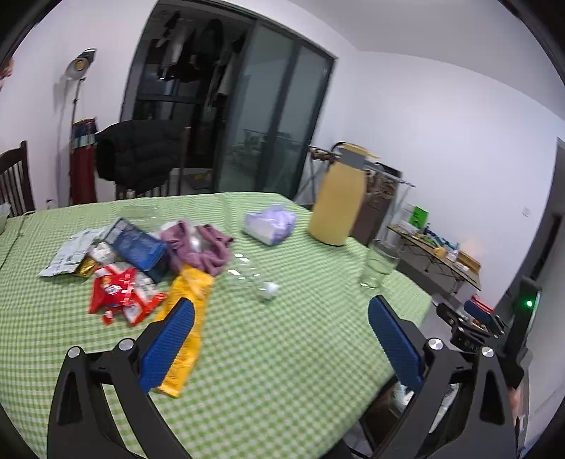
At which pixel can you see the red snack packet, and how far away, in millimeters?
(118, 293), 272 millimeters

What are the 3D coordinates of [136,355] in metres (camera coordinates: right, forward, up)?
(-0.058, 0.064, -0.047)

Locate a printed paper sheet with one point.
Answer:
[74,252]

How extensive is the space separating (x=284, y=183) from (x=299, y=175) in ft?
0.808

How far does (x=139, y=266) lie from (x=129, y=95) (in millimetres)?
3450

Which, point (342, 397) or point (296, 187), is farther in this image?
point (296, 187)

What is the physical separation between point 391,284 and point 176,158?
112.5 centimetres

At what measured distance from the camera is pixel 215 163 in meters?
2.151

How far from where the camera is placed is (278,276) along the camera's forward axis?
19.28 inches

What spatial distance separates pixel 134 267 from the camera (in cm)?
31.9

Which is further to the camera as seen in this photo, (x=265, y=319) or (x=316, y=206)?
(x=316, y=206)

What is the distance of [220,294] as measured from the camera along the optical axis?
0.394 metres

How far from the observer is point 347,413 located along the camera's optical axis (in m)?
0.232

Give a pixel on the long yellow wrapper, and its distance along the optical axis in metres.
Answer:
(199, 310), 0.325 metres

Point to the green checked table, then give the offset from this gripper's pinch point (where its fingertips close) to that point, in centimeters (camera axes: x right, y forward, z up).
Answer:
[283,353], offset (0.4, 18.4, -14.8)

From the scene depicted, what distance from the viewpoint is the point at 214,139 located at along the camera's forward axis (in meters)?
3.221

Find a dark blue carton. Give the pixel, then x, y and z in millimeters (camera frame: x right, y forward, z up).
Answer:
(138,247), at (-255, 331, -15)

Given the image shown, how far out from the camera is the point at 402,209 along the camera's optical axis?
2.264 metres

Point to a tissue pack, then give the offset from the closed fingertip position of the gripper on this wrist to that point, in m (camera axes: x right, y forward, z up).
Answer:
[270,224], offset (-0.025, 0.432, 0.072)

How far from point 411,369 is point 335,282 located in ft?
1.524

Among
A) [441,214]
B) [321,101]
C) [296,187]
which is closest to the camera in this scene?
[441,214]

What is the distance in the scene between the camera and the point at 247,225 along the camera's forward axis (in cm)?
58.0

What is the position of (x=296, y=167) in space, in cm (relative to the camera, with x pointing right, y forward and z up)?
(21.9, 284.0, 97.4)
